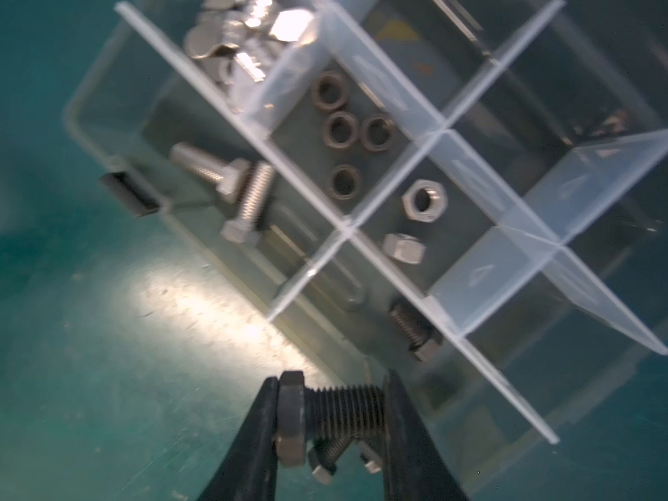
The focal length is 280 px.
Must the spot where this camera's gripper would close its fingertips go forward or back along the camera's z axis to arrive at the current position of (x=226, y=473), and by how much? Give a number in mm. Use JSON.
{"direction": "back", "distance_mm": 42}

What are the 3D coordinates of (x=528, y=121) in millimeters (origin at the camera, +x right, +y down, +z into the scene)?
(115, -72, 174)

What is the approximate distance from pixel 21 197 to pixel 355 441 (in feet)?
0.980

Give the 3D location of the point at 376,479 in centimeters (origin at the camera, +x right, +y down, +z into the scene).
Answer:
(0.9, 4.7, 6.4)

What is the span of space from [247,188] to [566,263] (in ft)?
0.566

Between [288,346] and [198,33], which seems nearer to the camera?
[198,33]

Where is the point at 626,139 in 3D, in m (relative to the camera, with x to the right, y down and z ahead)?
(0.144, -0.051, 0.148)

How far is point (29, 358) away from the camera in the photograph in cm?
21.2

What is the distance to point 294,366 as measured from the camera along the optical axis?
207 mm

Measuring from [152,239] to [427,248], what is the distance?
191mm

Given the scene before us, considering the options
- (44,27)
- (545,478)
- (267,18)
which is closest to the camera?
(267,18)

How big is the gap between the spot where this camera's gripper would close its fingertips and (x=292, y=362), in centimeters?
11.7

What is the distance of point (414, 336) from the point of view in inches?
7.48

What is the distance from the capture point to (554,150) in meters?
0.177

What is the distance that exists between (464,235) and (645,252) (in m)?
0.110

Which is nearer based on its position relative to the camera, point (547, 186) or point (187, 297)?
point (547, 186)

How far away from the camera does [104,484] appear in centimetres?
23.1

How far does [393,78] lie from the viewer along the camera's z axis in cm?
12.5

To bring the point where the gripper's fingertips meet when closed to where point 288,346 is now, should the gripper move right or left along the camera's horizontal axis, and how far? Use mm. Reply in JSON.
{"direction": "left", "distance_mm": 27}

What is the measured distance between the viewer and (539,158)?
178 mm

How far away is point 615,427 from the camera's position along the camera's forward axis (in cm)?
21.3

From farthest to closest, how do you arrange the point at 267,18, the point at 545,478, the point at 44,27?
the point at 545,478, the point at 44,27, the point at 267,18

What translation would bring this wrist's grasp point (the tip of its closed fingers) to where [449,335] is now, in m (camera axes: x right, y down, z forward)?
(0.061, -0.010, 0.044)

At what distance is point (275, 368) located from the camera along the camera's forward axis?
20.8 cm

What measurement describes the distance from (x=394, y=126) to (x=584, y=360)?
165 mm

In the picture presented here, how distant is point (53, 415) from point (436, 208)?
335mm

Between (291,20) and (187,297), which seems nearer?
(291,20)
